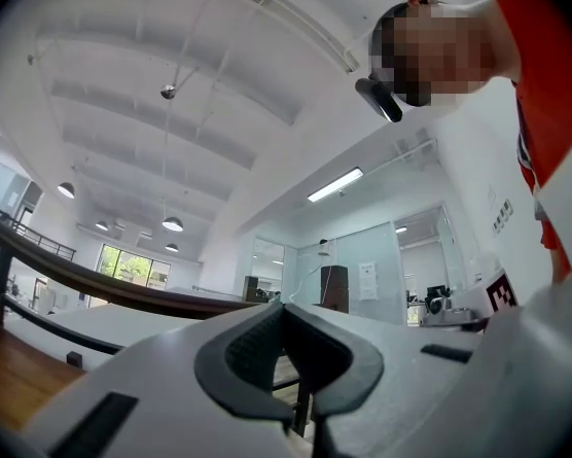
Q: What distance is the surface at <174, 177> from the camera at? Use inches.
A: 138.7 inches from the camera.
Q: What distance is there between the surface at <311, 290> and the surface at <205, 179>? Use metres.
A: The distance is about 3.941 metres.
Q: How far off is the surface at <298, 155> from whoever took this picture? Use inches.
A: Around 69.0 inches.
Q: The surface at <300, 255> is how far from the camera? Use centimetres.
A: Estimated at 419.0 centimetres.
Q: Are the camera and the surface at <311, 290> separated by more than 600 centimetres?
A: no
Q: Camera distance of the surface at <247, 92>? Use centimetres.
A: Roughly 176.2 centimetres.
